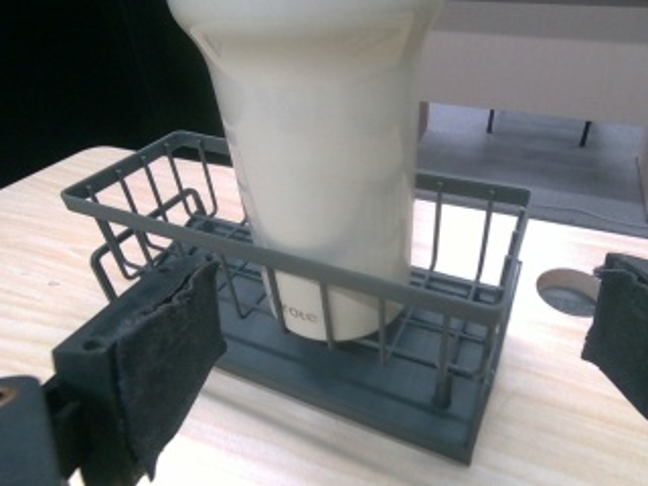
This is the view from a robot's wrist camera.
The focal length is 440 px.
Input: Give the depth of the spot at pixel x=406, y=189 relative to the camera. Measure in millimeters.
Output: 185mm.
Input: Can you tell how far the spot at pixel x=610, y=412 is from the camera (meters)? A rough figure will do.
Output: 0.23m.
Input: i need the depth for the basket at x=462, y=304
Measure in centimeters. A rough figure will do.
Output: 16cm from the camera.
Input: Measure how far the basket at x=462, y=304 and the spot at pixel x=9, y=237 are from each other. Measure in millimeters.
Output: They're about 417mm apart.
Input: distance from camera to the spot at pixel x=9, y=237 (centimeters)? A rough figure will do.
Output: That's 41cm.
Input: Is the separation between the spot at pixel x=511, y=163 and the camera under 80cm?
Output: no
